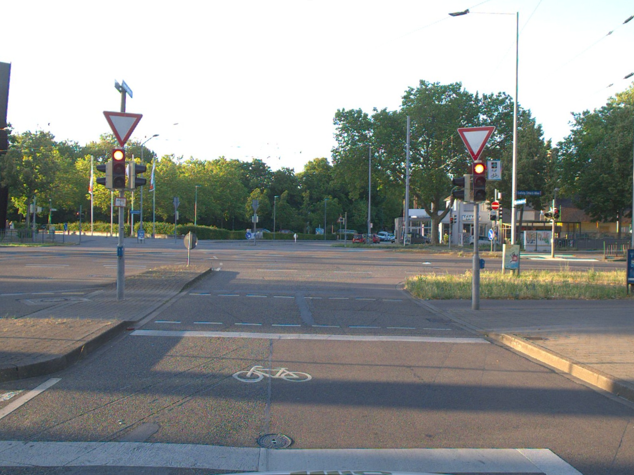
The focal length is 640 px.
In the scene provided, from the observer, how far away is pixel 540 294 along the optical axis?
16776 millimetres

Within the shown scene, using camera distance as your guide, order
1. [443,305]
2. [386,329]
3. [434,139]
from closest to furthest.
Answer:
[386,329] → [443,305] → [434,139]

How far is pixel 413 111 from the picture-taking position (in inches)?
2466

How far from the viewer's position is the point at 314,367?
773 cm

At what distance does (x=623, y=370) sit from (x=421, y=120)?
188 ft

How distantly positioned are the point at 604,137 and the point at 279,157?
1603 inches

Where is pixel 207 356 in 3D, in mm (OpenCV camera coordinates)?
(-1415, 1456, 8240)

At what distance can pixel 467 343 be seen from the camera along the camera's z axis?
9808 mm

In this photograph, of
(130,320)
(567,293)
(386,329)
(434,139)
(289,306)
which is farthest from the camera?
(434,139)

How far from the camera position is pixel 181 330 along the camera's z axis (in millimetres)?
10236

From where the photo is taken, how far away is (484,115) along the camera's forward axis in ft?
225

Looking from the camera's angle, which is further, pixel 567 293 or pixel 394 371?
pixel 567 293

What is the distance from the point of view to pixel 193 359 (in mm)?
7942

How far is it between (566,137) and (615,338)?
218ft

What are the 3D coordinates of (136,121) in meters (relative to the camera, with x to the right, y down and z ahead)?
(-3.95, -2.42, 13.90)

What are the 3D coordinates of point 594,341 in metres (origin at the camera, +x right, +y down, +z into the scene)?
(3.97, 1.42, 9.22)

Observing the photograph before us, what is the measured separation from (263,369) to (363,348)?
1899 mm

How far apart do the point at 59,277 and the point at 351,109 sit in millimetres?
51345

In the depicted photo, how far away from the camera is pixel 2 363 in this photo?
265 inches

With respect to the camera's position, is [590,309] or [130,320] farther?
[590,309]

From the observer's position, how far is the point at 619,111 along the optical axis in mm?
61643

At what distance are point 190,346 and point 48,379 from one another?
239 cm

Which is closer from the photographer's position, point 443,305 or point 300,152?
point 443,305
